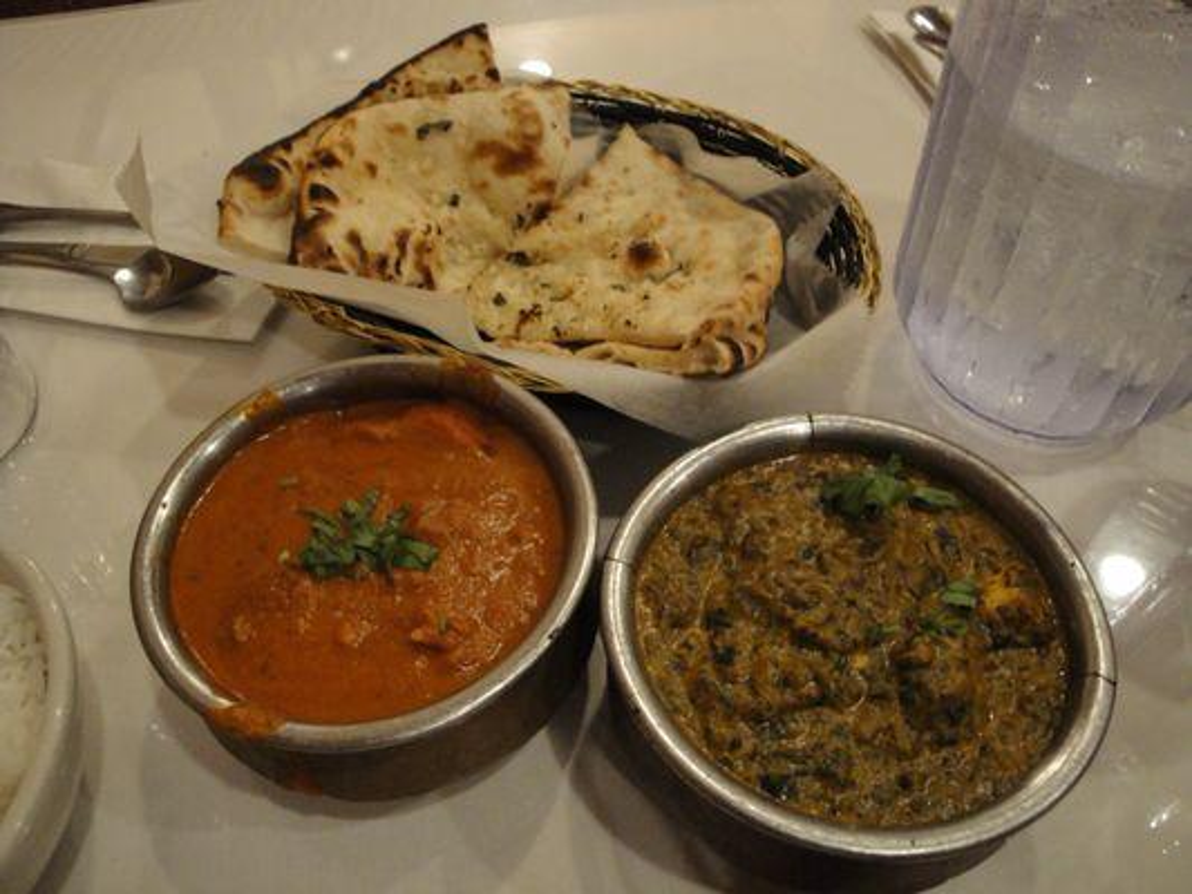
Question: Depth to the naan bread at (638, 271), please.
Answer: The naan bread at (638, 271) appears at a camera distance of 51.1 cm.

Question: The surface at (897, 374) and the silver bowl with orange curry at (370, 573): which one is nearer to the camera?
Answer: Of the surface at (897, 374) and the silver bowl with orange curry at (370, 573), the one in front from the camera's view is the silver bowl with orange curry at (370, 573).

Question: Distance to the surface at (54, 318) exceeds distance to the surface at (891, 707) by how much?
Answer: The camera's distance to the surface at (54, 318) is greater than its distance to the surface at (891, 707) by 15.3 cm.

